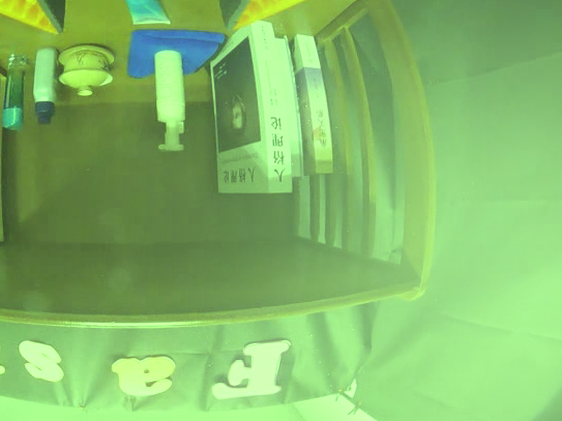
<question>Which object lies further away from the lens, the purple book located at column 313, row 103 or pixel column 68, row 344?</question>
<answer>Pixel column 68, row 344 is more distant.</answer>
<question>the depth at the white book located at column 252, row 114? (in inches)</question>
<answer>16.7 inches, roughly.</answer>
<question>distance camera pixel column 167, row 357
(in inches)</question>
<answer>The camera is 41.9 inches from pixel column 167, row 357.</answer>
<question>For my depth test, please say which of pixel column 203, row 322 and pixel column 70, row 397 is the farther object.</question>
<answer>My answer is pixel column 70, row 397.</answer>
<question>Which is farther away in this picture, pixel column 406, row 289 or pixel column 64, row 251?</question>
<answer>Looks like pixel column 64, row 251.</answer>
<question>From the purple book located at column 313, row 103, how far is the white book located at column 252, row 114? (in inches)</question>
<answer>Close to 3.8 inches.</answer>
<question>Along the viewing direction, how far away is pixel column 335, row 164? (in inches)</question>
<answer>Pixel column 335, row 164 sits about 18.9 inches away.</answer>
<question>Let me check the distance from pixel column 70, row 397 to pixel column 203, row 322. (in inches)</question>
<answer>I'd say 50.1 inches.</answer>
